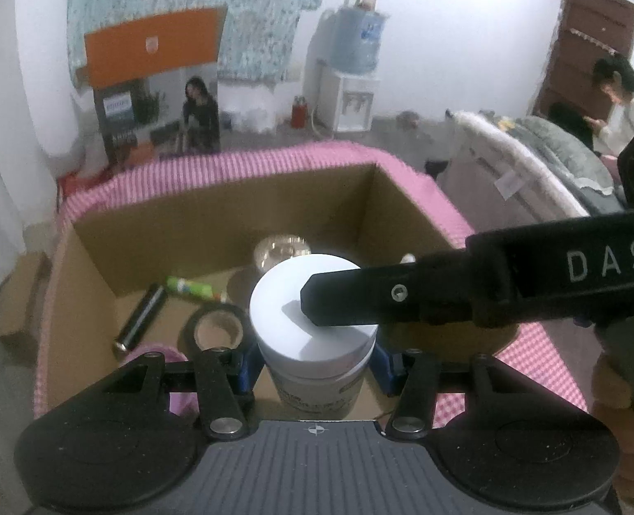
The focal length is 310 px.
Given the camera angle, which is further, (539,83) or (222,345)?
(539,83)

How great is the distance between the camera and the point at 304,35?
1.41 meters

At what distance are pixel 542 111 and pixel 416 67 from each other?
1.61 meters

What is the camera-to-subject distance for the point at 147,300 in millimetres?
271

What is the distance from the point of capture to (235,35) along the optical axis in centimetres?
128.4

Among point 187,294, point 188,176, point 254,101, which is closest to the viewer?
point 187,294

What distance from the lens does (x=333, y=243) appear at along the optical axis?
370 mm

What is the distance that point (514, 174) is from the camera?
560 millimetres

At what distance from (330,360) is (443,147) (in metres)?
2.04

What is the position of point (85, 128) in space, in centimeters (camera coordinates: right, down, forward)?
(-128.0, -72.6, 124.0)

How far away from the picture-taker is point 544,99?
6.894 ft

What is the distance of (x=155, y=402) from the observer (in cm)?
6.4

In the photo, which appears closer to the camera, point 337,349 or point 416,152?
point 337,349

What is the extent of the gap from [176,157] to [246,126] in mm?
678

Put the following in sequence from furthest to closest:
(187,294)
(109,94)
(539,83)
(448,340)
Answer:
(539,83) > (109,94) > (187,294) > (448,340)

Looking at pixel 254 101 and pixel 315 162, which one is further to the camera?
pixel 254 101

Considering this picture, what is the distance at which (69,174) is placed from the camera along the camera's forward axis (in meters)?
1.02

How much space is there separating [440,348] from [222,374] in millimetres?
216

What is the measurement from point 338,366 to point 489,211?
71.7 cm

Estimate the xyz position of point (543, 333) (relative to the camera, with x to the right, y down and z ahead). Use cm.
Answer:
(29.3, 9.7, 31.2)

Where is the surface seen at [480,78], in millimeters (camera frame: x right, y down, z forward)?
(1283, -1427, 1891)

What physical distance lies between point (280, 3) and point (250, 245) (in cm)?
162.1

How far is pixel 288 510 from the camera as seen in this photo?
1.50 inches
